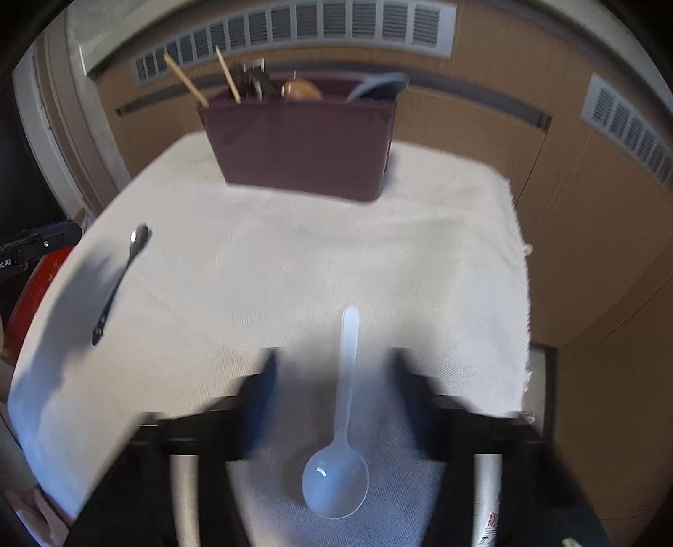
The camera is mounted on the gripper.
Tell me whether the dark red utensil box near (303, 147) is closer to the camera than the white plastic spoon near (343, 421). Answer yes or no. no
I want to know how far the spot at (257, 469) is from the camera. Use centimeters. 11.4 cm from the camera.
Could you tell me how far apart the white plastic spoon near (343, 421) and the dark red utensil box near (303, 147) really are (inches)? My estimate is 8.0 in.
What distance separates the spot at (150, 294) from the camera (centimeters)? It's about 18.1 cm away.
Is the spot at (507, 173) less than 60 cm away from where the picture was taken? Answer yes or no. yes
